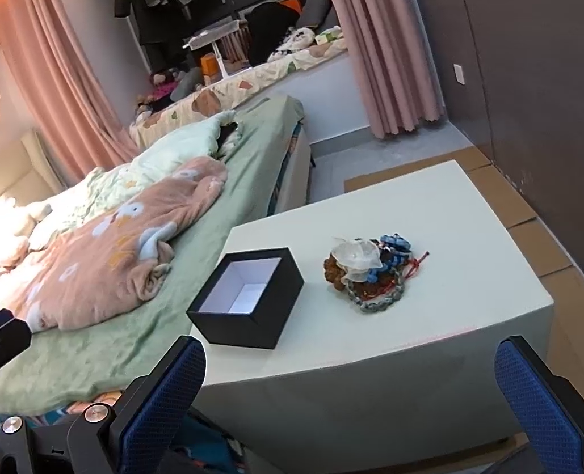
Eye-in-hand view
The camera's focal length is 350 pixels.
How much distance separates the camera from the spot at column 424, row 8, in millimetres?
1407
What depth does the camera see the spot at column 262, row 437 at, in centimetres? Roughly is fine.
44
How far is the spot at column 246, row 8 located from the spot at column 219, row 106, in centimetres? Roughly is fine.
116
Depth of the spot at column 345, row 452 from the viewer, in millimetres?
457
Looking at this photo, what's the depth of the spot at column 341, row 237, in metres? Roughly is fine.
0.51
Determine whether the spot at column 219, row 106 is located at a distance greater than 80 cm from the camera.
Yes.
